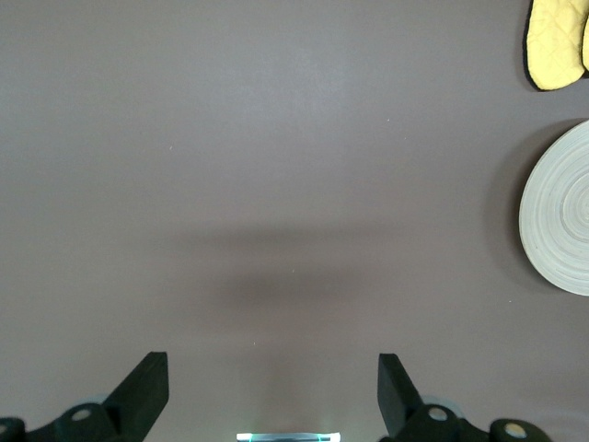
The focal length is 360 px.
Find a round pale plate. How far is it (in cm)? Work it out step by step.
Location: (555, 200)
Edge pixels: (554, 144), (554, 284)
Apparent size = 284 − 144 = 140 px
True size ≈ 23.5 cm
Depth = focal length × true size / apparent size = 360 × 23.5 / 140 = 60.4 cm
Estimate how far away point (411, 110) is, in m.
0.55
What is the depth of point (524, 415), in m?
0.67
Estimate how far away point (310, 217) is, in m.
0.59
